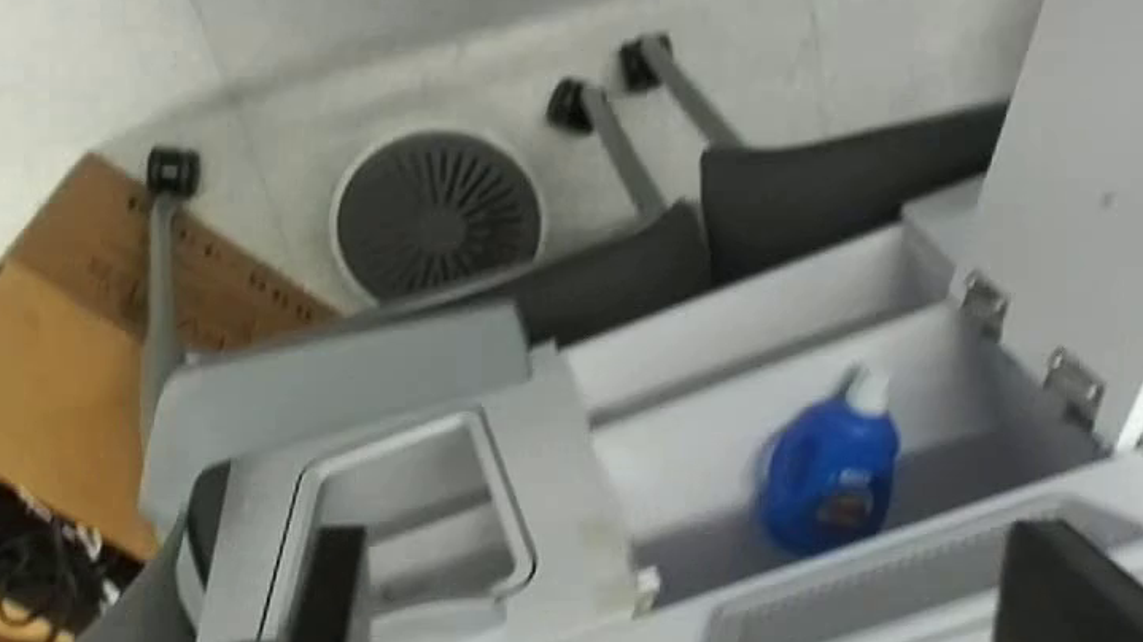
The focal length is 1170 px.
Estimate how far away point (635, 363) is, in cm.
80.9
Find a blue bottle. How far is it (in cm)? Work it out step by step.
Pixel: (824, 498)
Edges: (774, 446), (892, 476)
Size in pixels = sqrt((892 - 774)^2 + (476 - 446)^2) = 122 px
Physical size ≈ 7.2 cm
Distance from the camera = focal length * physical size / size in pixels = 1170 * 7.2 / 122 = 69.0 cm
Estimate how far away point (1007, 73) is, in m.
1.26
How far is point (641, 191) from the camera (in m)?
0.98
